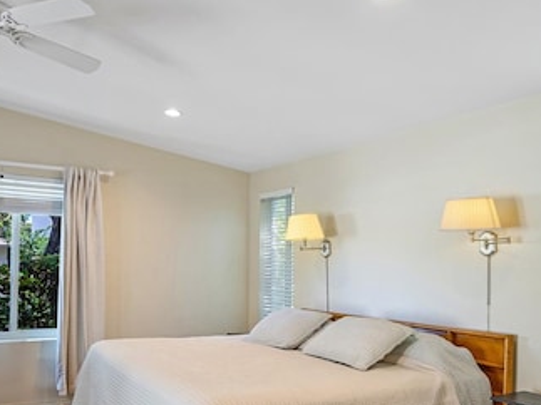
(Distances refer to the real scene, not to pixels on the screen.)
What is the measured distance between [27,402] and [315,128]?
3.46 m

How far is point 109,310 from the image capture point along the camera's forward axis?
181 inches

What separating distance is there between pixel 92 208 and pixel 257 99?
191cm

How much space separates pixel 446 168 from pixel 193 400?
2.41 meters

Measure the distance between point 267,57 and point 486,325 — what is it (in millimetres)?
2131

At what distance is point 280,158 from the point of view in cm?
503

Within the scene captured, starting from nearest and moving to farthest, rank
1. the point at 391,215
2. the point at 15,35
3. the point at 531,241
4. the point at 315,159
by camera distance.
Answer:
the point at 15,35, the point at 531,241, the point at 391,215, the point at 315,159

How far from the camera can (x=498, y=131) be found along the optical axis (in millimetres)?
3422

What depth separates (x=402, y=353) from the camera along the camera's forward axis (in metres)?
3.17

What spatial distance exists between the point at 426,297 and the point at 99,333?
276 centimetres

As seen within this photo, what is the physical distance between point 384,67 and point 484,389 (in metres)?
1.95

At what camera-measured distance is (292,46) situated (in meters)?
2.88

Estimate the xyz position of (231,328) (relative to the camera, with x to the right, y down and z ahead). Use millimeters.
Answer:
(-437, 1414, 5410)

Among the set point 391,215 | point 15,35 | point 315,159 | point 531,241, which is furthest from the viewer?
point 315,159

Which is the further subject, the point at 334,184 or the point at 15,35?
the point at 334,184

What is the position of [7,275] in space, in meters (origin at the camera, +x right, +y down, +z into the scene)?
(-2.43, 0.67, 4.25)

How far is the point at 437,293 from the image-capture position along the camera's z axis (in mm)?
3609

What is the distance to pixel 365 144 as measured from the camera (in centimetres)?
430

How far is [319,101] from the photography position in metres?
3.61

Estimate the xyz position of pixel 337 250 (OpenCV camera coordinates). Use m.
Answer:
(0.56, 0.43, 4.44)

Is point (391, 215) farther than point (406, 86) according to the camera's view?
Yes

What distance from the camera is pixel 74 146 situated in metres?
4.61
